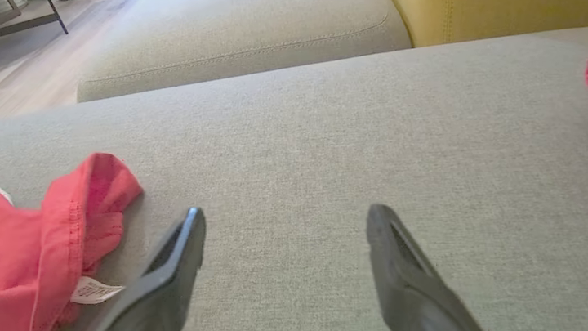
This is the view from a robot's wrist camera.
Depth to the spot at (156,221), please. Roughly 270 mm.
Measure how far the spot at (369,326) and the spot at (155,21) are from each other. Estimated: 699 mm.
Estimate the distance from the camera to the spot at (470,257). That's 212 mm.
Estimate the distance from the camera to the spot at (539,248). Roughly 210 mm from the viewpoint.
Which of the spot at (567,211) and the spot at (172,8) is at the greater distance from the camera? The spot at (172,8) is farther.
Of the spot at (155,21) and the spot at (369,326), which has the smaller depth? Pretty sure it's the spot at (369,326).
